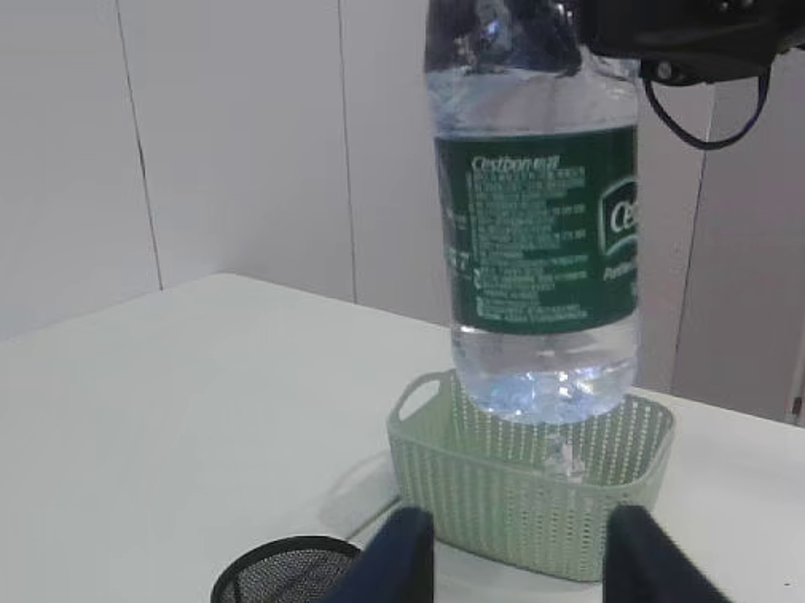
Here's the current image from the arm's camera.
Work out how far left or right the basket at [469, 466] is from the claw. Tell me briefly. About 30 millimeters to the left, I think.
What advance is still needed to bring the fingertips level with the basket at [469, 466]? Tell me briefly. Roughly 384 millimeters ahead of the tips.
